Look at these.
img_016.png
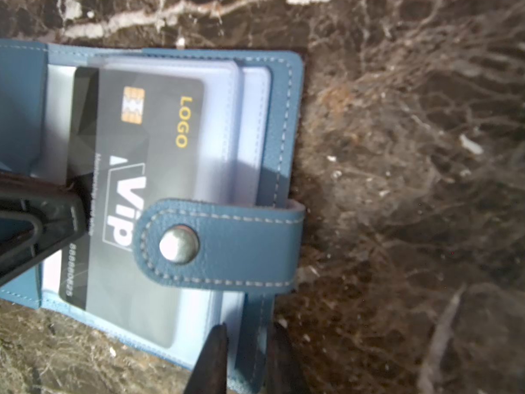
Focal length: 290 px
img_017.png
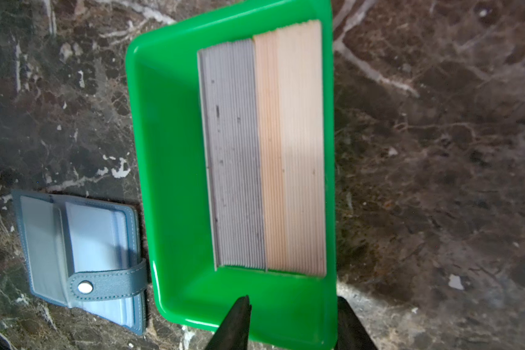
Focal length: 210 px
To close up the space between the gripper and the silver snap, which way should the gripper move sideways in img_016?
Left
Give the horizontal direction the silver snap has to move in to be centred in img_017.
Right
